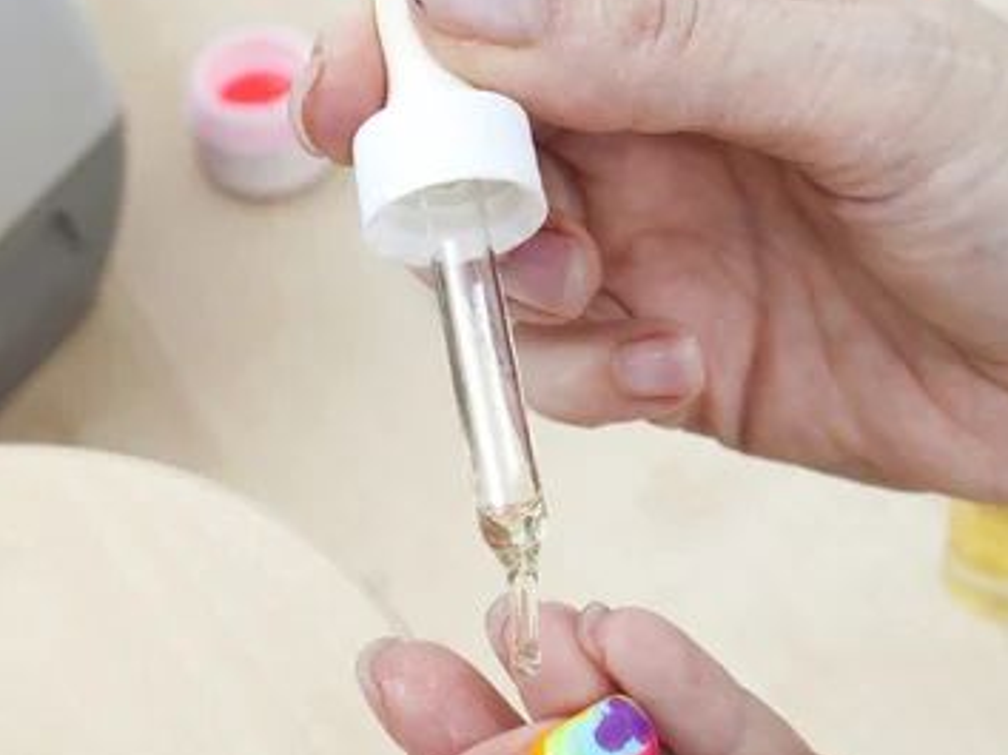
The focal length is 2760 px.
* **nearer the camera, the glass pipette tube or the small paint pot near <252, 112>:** the glass pipette tube
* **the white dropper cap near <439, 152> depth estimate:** 11.8 inches
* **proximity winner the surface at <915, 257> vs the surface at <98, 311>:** the surface at <915, 257>
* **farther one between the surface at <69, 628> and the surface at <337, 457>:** the surface at <337, 457>
